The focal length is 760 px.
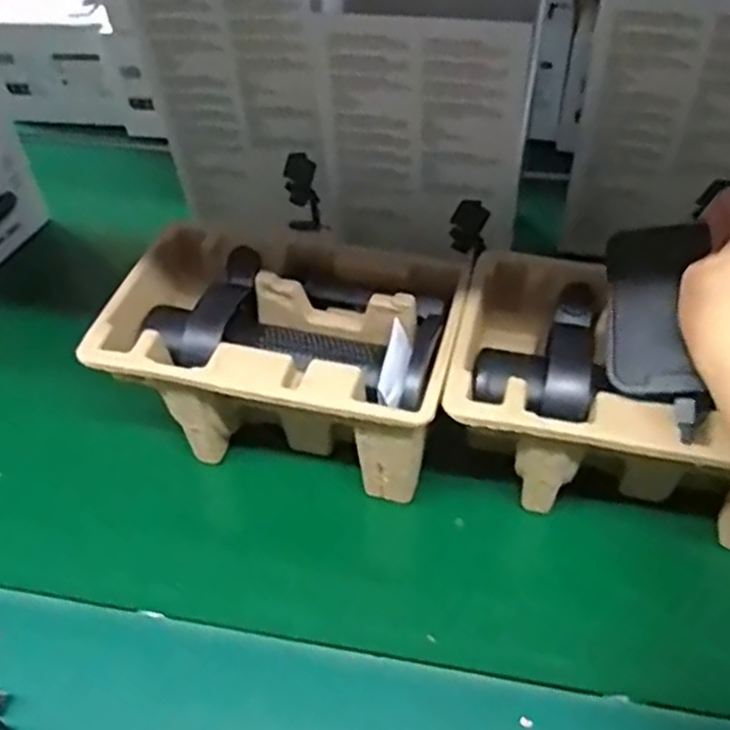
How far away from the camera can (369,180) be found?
23.32 inches

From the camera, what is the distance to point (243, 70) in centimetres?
59.7

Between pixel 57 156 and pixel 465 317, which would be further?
pixel 57 156

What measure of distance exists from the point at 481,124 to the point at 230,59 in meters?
0.206

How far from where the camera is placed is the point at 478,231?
0.608 meters

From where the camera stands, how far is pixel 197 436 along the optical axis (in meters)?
0.513

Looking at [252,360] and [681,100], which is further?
[681,100]

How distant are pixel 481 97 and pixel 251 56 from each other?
0.613ft

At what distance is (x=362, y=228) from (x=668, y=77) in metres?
0.255

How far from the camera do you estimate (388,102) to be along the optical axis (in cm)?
54.0

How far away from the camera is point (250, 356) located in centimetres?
45.6

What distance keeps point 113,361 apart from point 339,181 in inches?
9.74

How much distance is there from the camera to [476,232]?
609mm

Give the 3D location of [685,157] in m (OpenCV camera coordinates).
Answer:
(0.251, -0.163, 0.593)

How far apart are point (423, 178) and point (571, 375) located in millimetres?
215

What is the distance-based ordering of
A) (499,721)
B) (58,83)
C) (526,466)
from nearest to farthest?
1. (499,721)
2. (526,466)
3. (58,83)

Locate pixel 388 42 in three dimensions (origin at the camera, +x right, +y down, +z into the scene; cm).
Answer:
(1.6, -21.8, 51.0)

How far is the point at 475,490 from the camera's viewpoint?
0.514 meters

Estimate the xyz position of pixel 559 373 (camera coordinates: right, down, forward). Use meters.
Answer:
(0.117, 0.005, 0.454)

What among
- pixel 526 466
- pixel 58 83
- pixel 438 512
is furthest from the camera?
pixel 58 83

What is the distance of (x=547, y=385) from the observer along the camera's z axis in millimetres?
453

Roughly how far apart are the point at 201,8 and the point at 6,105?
394 millimetres

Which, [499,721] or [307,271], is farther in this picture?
[307,271]
